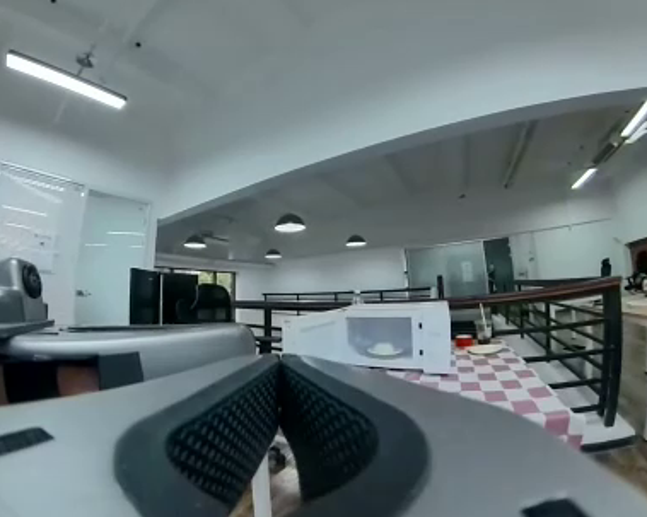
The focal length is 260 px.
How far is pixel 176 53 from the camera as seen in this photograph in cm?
211.4

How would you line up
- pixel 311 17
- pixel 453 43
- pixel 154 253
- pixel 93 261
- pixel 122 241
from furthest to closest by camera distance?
pixel 154 253
pixel 122 241
pixel 93 261
pixel 311 17
pixel 453 43

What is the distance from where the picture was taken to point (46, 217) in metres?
1.97

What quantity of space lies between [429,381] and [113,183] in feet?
12.95

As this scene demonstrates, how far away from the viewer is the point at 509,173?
4.33 metres

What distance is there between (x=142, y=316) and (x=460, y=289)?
20.540ft

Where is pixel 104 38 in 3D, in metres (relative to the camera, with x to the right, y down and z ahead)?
(-2.267, -2.338, 1.572)

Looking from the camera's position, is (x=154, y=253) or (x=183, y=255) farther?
(x=183, y=255)

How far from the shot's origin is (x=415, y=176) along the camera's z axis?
4.79 metres

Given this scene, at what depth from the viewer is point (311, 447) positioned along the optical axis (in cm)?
8.8

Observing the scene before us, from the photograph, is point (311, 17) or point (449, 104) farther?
point (311, 17)

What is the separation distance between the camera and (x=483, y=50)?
146.9 cm

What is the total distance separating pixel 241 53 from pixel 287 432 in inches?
134.95

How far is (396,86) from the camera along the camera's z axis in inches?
70.87

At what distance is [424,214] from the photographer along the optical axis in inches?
226.00

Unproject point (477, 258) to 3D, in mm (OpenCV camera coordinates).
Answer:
(3608, 47, 5746)

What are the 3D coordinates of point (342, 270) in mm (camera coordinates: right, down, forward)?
(481, 307, 6598)

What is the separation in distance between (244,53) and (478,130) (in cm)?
258.5

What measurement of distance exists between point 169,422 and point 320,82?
8.943ft

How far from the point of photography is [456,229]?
547.6 cm

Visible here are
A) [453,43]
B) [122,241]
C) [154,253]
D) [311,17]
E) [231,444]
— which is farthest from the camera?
[154,253]

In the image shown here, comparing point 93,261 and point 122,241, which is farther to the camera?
point 122,241

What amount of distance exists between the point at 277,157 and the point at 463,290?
5.42 metres
